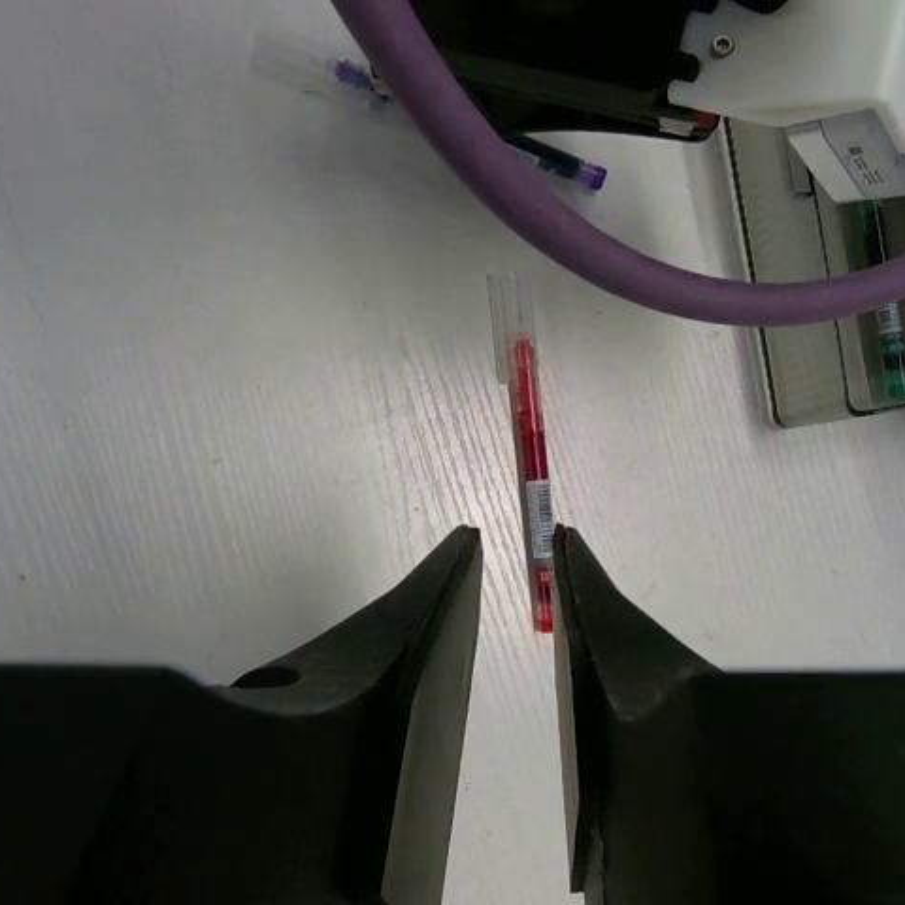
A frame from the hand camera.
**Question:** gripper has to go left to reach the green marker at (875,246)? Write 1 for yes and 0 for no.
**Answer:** 0

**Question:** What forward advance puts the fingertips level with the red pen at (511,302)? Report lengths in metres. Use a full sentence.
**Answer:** For the fingertips to be even with the red pen at (511,302), the arm must advance 0.155m.

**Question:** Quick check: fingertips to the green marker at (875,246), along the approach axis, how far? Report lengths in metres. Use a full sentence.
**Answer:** The along-axis distance from the fingertips to the green marker at (875,246) works out to 0.214m.

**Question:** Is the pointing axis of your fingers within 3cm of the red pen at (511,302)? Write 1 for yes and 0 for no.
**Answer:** 0

